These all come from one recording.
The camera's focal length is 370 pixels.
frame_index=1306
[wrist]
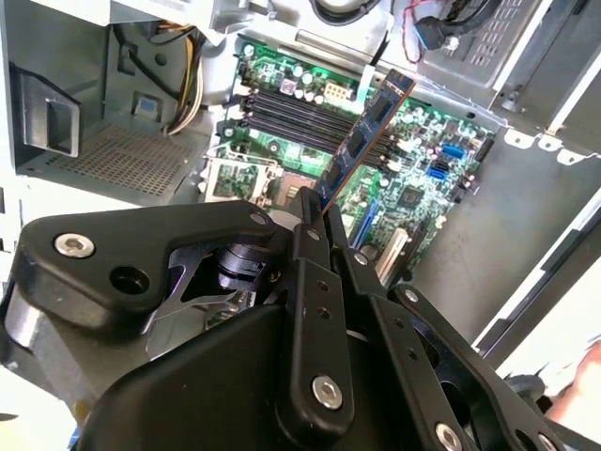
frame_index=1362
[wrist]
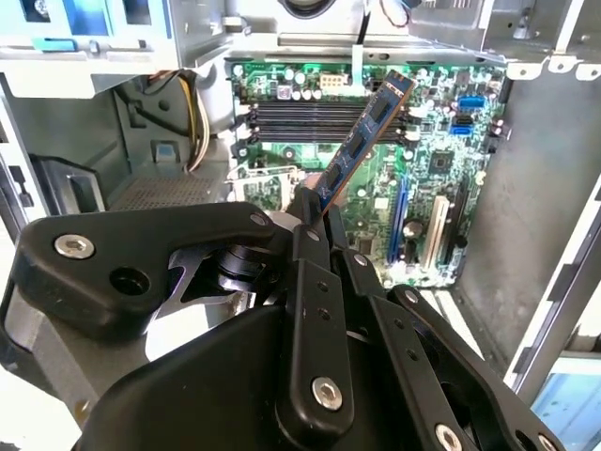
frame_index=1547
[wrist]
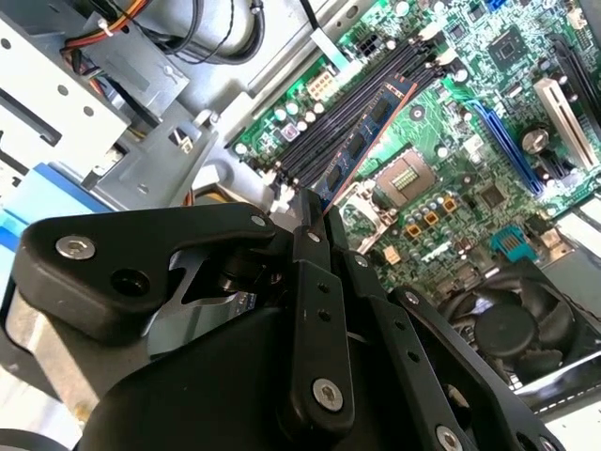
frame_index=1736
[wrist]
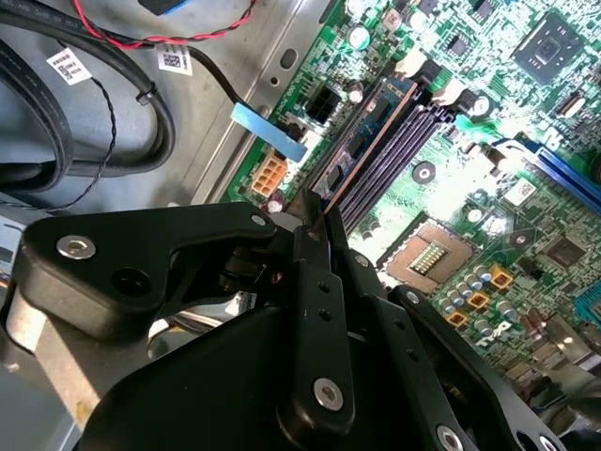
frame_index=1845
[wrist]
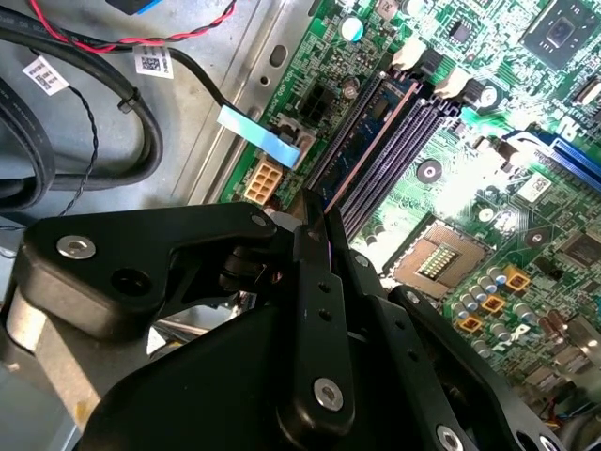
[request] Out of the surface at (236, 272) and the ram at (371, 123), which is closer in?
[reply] The surface at (236, 272).
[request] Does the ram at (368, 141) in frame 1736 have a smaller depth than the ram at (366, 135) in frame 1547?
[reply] No.
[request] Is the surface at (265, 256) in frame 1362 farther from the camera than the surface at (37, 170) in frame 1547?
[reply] No.
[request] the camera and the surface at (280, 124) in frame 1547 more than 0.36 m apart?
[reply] No.
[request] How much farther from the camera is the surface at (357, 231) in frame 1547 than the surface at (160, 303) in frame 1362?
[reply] 0.264 m.
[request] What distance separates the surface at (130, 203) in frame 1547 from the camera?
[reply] 0.166 m.
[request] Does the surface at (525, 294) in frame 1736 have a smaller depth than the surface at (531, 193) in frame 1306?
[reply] Yes.
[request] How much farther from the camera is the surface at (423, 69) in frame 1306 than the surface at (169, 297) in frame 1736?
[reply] 0.222 m.
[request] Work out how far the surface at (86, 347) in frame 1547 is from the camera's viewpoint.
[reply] 0.064 m.
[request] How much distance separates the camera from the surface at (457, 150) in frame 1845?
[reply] 0.171 m.
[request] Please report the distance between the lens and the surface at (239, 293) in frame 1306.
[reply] 0.122 m.
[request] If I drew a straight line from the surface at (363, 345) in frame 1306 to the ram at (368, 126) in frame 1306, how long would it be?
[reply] 0.088 m.
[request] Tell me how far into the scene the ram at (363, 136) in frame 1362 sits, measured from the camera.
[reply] 0.141 m.
